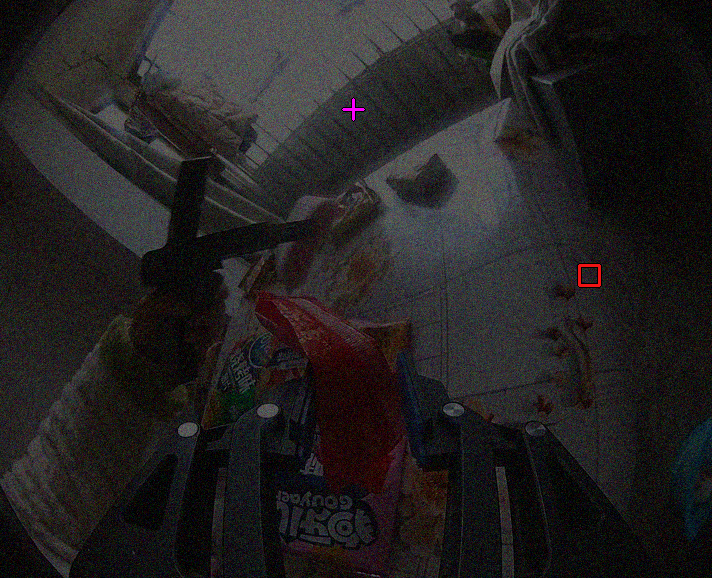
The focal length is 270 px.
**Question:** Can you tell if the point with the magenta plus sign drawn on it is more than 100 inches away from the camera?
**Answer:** nope

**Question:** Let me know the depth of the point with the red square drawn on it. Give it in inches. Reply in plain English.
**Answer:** I'd say 5.8 inches.

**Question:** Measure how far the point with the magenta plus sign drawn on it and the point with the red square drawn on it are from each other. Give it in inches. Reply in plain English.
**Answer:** That's roughly 79.8 inches.

